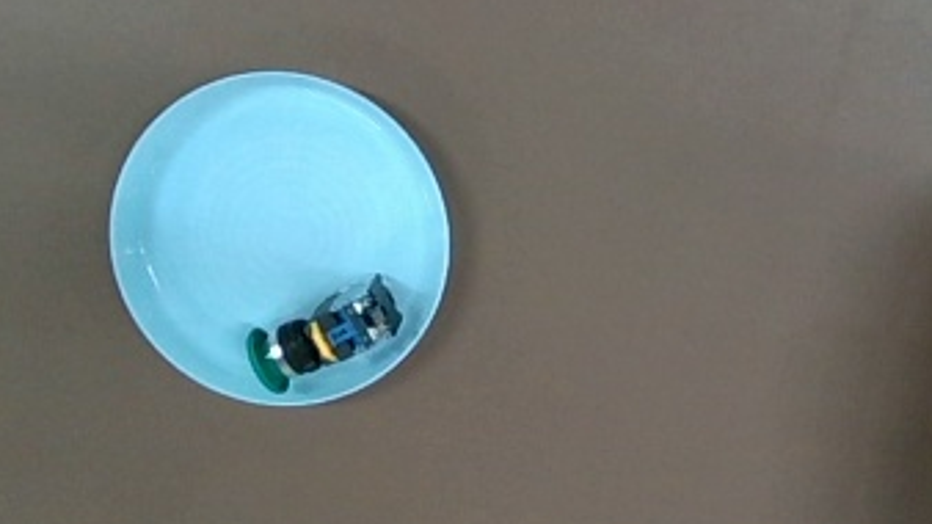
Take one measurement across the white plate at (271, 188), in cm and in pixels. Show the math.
Real span ≈ 18.6 cm
Opposite edges: (111, 238), (448, 238)
Span in pixels = 448 − 111 = 337 px
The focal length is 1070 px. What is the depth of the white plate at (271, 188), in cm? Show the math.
Distance from the camera = focal length × real span ÷ span in pixels = 1070 × 18.6 ÷ 337 = 59.1 cm
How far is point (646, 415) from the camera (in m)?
0.610
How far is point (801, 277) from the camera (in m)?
0.598
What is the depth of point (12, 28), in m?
0.586
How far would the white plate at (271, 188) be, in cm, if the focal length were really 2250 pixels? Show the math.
Distance from the camera = focal length × real span ÷ span in pixels = 2250 × 18.6 ÷ 337 = 124.2 cm
